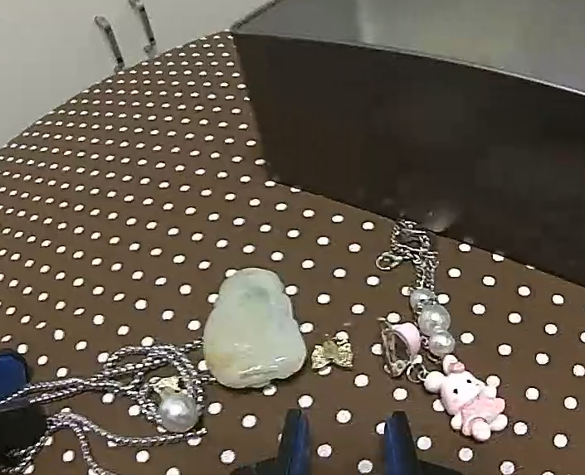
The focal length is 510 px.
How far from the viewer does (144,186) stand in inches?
8.86

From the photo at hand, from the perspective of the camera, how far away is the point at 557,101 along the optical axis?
0.12 m

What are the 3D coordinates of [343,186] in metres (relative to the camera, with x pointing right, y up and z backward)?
(0.019, 0.019, -0.188)

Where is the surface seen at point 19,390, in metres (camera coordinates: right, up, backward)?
(-0.099, -0.051, -0.159)

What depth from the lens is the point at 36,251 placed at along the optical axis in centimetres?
21.0

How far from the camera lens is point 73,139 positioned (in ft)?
0.89

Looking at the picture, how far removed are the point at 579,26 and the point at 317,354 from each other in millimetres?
163

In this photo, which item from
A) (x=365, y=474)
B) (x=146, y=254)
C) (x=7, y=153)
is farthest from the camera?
(x=7, y=153)

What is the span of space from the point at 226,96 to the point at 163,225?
9.7cm

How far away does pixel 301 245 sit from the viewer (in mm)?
182

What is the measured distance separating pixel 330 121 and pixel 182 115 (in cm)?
12.1

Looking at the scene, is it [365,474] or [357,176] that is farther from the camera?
[357,176]

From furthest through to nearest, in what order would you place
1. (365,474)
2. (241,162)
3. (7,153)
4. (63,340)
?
(7,153)
(241,162)
(63,340)
(365,474)

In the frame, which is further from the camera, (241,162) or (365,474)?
(241,162)

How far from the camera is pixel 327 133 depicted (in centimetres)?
17.4

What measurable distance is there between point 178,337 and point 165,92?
0.570 ft

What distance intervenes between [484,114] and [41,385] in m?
0.17

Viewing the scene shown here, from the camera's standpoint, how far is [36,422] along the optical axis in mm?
141

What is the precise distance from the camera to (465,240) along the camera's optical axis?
16.9 cm

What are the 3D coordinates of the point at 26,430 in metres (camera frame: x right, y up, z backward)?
(-0.086, -0.058, -0.139)

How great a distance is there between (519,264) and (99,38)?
74.5 centimetres

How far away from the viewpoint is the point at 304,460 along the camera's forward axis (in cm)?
9.7

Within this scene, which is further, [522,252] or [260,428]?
[522,252]
